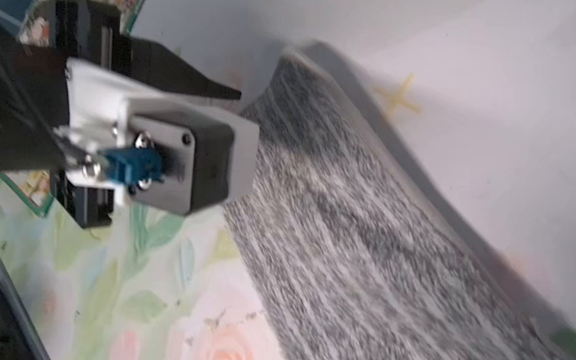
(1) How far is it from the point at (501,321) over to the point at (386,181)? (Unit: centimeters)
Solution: 8.1 cm.
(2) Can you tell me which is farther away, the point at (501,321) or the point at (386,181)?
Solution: The point at (386,181).
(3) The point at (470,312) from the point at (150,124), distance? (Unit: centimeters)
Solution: 14.9 cm.
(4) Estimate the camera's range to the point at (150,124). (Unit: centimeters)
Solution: 15.3 cm.
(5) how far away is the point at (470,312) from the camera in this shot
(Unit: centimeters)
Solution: 18.1 cm.
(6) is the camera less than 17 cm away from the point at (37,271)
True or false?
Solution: False.
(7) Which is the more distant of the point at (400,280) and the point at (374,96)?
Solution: The point at (374,96).
